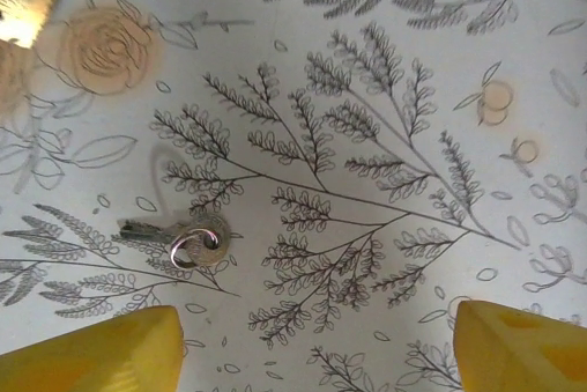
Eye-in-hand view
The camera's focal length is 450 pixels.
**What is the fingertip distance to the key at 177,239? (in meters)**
0.066

